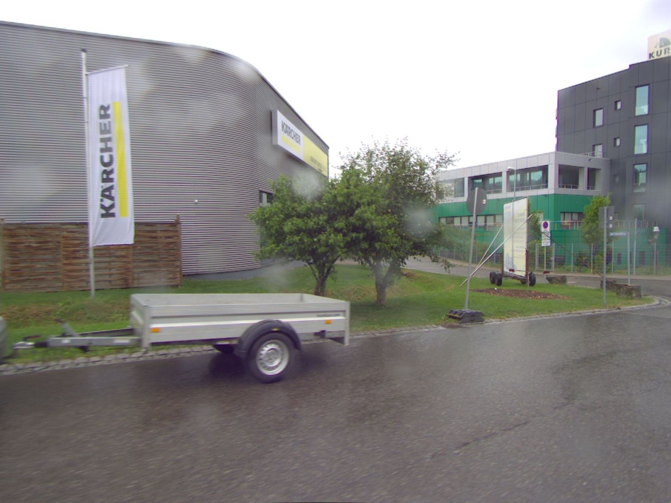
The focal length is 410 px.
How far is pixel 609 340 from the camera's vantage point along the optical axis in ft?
24.4

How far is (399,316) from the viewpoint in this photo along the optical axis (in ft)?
30.2

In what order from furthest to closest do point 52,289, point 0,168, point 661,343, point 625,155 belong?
1. point 625,155
2. point 0,168
3. point 52,289
4. point 661,343

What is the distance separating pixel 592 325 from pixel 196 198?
481 inches

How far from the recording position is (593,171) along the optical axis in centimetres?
4911

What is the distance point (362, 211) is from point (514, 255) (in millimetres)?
14858

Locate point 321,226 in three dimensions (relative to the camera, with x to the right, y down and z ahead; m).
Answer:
(-0.31, -0.53, 9.10)

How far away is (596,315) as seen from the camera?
1061cm

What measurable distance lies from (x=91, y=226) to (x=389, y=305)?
764cm

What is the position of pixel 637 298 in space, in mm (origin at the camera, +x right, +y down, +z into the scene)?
(10065, 1512, 14200)

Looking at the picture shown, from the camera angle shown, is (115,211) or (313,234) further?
(115,211)

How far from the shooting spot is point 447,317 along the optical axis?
9.45m

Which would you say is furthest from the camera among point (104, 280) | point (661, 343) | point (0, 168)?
point (0, 168)

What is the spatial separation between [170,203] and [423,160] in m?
8.76

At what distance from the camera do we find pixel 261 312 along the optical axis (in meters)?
4.92

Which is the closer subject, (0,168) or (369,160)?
(369,160)

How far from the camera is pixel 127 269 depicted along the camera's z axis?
38.3ft

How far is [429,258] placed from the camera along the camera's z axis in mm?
11077

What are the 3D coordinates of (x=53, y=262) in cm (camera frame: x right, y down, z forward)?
(-769, 29, 1096)

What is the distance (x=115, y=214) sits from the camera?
32.5 ft

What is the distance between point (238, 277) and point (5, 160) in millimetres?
7975

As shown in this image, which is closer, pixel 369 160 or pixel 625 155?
pixel 369 160

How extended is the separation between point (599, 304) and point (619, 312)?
1.71 meters
